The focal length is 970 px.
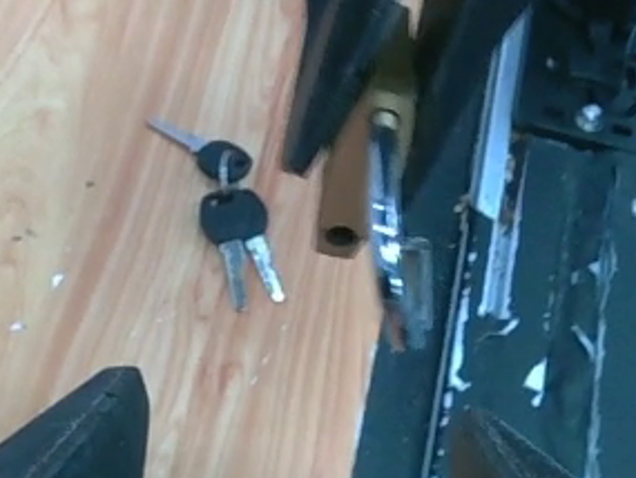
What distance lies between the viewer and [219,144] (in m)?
0.440

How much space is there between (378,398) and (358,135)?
249 mm

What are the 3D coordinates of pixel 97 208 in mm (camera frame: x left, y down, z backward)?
(97, -13, -422)

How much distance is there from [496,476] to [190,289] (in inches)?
12.08

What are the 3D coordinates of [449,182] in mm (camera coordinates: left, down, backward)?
(-62, -26, -463)

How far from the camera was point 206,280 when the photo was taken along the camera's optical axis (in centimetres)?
41.2

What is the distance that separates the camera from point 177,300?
0.405 m

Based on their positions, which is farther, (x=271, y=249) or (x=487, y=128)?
(x=487, y=128)

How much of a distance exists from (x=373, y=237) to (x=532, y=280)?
30.3 centimetres

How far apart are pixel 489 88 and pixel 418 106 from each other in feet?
1.110

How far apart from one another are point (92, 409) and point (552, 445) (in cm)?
30.1

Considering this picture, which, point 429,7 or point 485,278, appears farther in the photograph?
point 485,278

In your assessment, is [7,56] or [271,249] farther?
[7,56]

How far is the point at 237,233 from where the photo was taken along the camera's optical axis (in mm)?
418

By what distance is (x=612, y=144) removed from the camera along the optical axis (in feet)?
1.558

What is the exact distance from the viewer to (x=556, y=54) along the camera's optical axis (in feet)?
1.632

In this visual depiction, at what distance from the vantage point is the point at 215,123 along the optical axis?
1.490 ft

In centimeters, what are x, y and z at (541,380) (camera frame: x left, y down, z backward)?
(-9.5, 6.1, -41.2)

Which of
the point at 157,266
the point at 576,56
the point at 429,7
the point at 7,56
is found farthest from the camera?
the point at 576,56

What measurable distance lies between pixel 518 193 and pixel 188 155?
0.512 feet

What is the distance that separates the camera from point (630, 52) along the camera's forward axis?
0.503 meters

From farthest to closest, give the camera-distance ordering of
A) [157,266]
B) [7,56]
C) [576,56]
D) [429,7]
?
[576,56] > [7,56] > [157,266] > [429,7]

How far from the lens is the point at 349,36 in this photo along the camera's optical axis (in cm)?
15.9
